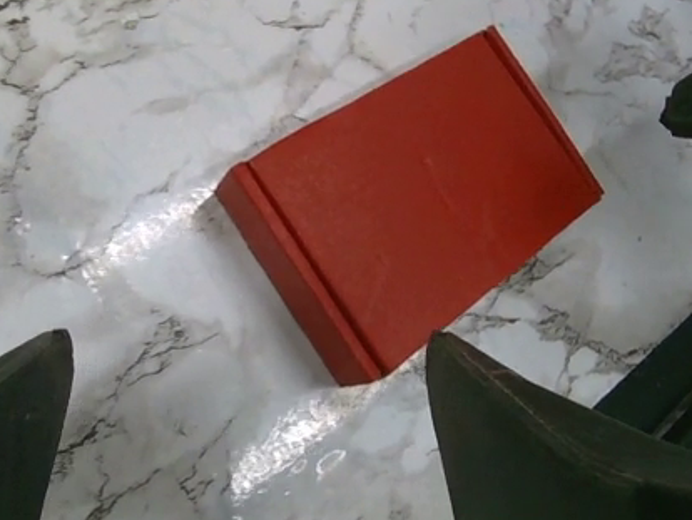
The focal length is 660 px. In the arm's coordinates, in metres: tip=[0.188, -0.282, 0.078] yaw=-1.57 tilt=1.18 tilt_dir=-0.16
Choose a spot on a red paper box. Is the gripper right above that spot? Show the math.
Red paper box: at (395, 209)
Where the gripper would land: (181, 378)
Error right in the picture ≈ 0.063 m
Error up in the picture ≈ 0.054 m
Picture right, in the arm's axes = (cos(yaw), sin(yaw)) = (cos(-1.57), sin(-1.57)) = (0.001, -1.000)
Picture up, in the arm's axes = (-sin(yaw), cos(yaw)) = (1.000, 0.001)
Move = error right · picture right + error up · picture up = 0.063 · (0.001, -1.000) + 0.054 · (1.000, 0.001) = (0.054, -0.063) m
New position = tip + move = (0.188, -0.282) + (0.054, -0.063) = (0.242, -0.345) m
Length of the move = √(0.054² + (-0.063)²) = 0.083 m
Lined up (within 0.02 m)? 0.083 ≥ 0.02, so no
